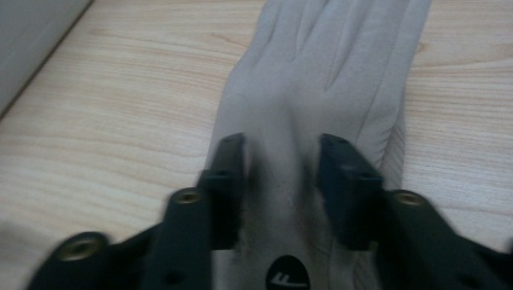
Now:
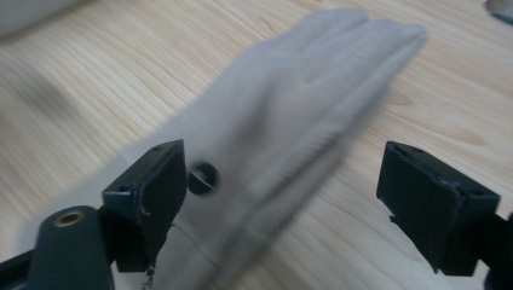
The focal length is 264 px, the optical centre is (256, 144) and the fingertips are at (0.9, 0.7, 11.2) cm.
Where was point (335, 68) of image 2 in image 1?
[349, 55]
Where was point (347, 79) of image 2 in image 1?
[372, 61]
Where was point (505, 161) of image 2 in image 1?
out of view
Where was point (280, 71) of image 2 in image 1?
[286, 92]
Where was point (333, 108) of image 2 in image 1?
[372, 104]
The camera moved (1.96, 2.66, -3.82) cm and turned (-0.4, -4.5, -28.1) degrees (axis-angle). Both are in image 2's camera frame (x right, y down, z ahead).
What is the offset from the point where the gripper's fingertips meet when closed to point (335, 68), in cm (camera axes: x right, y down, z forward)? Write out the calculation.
In image 1: (349, 55)
Lens distortion: small
With the camera's turn undone = (349, 55) rotated by (0.4, 4.5, 28.1) degrees = (406, 111)
Disparity in x = 406 - 335 = 71 px
Pixels from centre = 406 - 256 = 150 px
Depth = (focal length × move right - pixels from centre × move ahead) / disparity = (264 × 1.96 - 150 × (-3.82)) / 71 = (517.44 - (-573)) / 71 = 1090.44 / 71 = 15.4 cm
Right of the camera = (x - centre x) × depth / focal length = (335 - 256) × 15.4 / 264 = 4.6 cm
Down from the camera = (y - centre y) × depth / focal length = (68 - 144) × 15.4 / 264 = -4.4 cm
Offset = (right, down, depth) - fingertips = (4.6, -4.4, 15.4) - (0.9, 0.7, 11.2) = (3.7, -5.1, 4.2) cm
Between the fingers? no
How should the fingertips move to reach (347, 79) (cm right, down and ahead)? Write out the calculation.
In image 1: (372, 61)
Lens distortion: small
With the camera's turn undone = (372, 61) rotated by (0.4, 4.5, 28.1) degrees = (425, 128)
Disparity in x = 425 - 347 = 78 px
Pixels from centre = 425 - 256 = 169 px
Depth = (focal length × move right - pixels from centre × move ahead) / disparity = (264 × 1.96 - 169 × (-3.82)) / 78 = (517.44 - (-645.58)) / 78 = 1163.02 / 78 = 14.9 cm
Right of the camera = (x - centre x) × depth / focal length = (347 - 256) × 14.9 / 264 = 5.1 cm
Down from the camera = (y - centre y) × depth / focal length = (79 - 144) × 14.9 / 264 = -3.7 cm
Offset = (right, down, depth) - fingertips = (5.1, -3.7, 14.9) - (0.9, 0.7, 11.2) = (4.2, -4.4, 3.7) cm
Between the fingers? no
